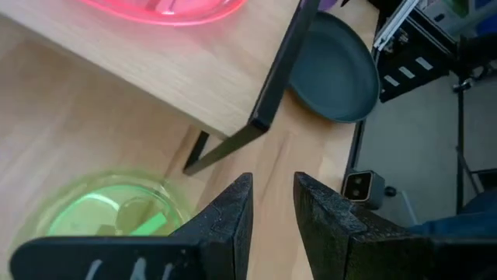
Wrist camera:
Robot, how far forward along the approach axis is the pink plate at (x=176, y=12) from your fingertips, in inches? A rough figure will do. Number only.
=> 3
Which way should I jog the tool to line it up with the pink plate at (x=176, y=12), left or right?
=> left
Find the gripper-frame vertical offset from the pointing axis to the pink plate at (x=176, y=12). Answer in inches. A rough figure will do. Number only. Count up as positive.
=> 3
